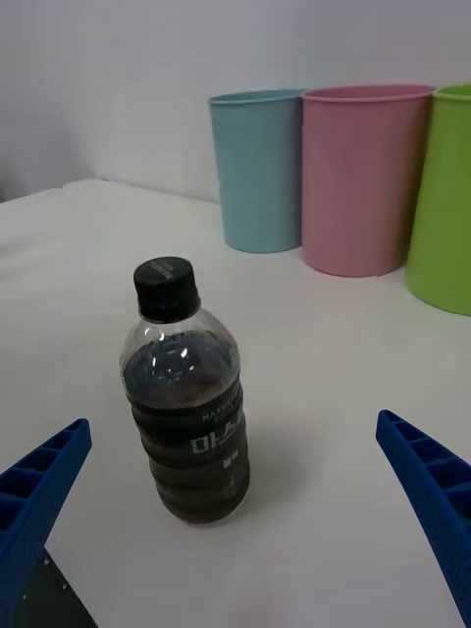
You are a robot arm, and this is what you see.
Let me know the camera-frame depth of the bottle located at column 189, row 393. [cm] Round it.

20

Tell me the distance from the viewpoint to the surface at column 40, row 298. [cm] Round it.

56

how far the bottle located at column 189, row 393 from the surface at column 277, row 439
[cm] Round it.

15

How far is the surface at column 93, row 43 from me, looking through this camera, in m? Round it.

0.89

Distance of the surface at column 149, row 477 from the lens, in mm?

304

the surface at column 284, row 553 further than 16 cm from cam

Yep.

